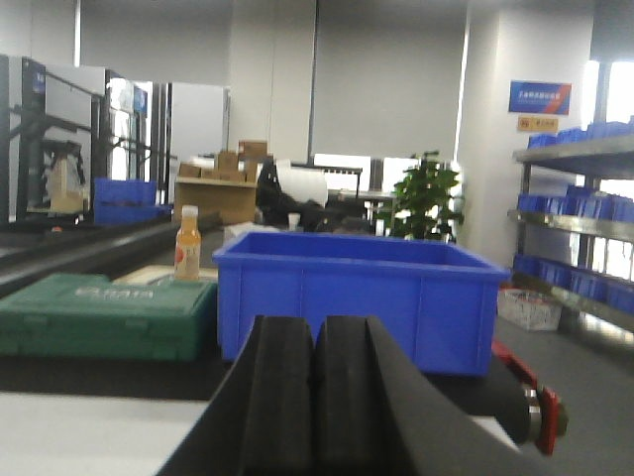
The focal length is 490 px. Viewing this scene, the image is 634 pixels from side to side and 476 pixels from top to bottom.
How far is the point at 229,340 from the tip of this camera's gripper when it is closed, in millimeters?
706

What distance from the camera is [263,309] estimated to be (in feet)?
2.594

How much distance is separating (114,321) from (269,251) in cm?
39.4

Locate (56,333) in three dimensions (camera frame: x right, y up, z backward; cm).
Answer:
(-40.5, -17.7, -77.5)

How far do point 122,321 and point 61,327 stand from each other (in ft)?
0.306

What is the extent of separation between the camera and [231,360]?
0.800m

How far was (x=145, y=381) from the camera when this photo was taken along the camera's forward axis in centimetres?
76.0

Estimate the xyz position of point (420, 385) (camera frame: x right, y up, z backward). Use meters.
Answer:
(0.019, -0.030, -0.091)

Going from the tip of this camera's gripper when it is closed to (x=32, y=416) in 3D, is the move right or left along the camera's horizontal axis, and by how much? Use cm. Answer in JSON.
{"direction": "left", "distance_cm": 38.5}

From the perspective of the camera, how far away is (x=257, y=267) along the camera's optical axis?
0.774 meters

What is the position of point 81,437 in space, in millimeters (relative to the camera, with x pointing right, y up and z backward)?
(-295, -273, -623)

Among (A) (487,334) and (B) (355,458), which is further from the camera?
(A) (487,334)

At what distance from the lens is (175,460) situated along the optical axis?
0.074 meters

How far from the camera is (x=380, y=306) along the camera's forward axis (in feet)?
2.579

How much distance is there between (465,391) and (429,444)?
77.1 centimetres

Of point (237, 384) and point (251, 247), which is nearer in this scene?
point (237, 384)

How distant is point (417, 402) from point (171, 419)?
0.678 m

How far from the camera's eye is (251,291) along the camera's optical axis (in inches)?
30.81

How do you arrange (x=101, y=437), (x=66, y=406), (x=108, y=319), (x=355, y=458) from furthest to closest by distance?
1. (x=108, y=319)
2. (x=66, y=406)
3. (x=101, y=437)
4. (x=355, y=458)

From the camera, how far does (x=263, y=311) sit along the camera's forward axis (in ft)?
2.589

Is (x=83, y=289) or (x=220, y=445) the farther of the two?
(x=83, y=289)

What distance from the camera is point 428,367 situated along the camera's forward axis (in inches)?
31.28

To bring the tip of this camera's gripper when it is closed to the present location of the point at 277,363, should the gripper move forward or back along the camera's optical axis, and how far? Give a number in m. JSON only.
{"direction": "back", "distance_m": 0.024}

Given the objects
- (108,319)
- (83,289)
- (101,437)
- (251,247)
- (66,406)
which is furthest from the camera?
(251,247)

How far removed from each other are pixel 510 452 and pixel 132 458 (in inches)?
24.28

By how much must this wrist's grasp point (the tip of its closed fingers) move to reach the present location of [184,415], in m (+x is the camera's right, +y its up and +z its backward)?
(-0.185, -0.244, -0.578)

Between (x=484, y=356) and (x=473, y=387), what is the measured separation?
0.052 m
